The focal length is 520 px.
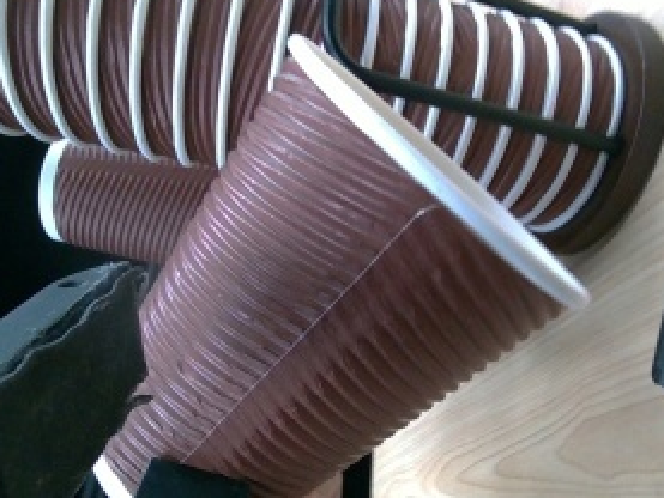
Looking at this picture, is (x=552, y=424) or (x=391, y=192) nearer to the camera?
(x=391, y=192)

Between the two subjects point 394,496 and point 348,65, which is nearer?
point 348,65

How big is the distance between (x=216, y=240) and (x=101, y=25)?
0.110 meters

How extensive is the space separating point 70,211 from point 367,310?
0.225 meters

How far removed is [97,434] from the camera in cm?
7.5

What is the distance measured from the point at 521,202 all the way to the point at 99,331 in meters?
0.172

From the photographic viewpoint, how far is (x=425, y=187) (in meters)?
0.084

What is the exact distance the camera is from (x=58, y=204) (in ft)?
0.876

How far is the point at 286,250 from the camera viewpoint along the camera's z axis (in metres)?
0.096

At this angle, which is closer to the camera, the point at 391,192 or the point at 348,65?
the point at 391,192

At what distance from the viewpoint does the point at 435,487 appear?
0.346 meters

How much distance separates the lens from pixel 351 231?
0.090 meters

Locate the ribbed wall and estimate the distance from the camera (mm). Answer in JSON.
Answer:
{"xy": [327, 324], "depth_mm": 96}

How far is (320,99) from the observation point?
0.092 m

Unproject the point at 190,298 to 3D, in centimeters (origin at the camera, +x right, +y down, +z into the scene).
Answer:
(-3.0, 1.0, 11.2)

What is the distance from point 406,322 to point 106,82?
0.142m

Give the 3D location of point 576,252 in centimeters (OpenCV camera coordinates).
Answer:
(10.7, 0.2, 22.2)

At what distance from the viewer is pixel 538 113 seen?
0.608 ft
